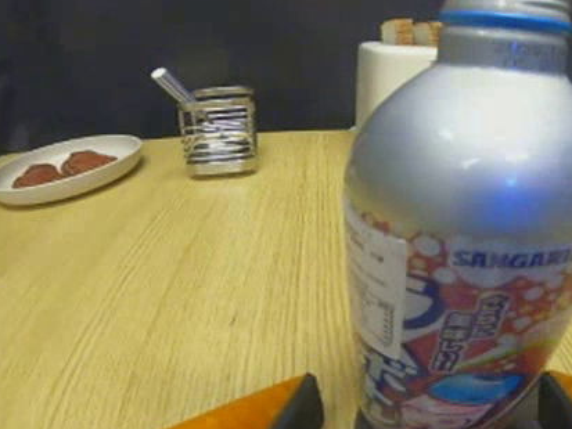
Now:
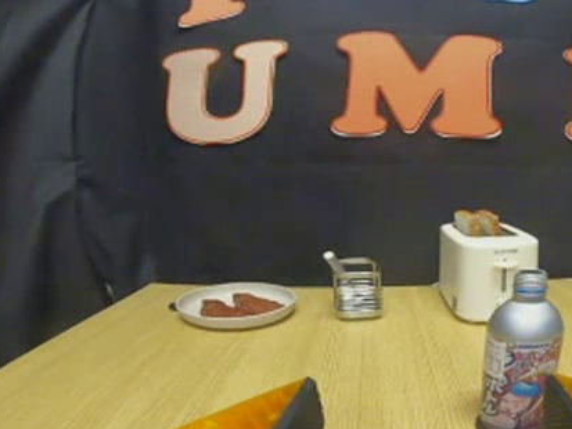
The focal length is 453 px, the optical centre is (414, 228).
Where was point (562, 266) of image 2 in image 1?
hidden
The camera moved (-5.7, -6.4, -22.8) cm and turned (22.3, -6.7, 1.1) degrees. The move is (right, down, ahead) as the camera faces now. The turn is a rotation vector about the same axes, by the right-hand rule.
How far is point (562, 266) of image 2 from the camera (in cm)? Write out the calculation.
Match in image 1: hidden, so can't triangulate
Estimated depth ≈ 85.9 cm
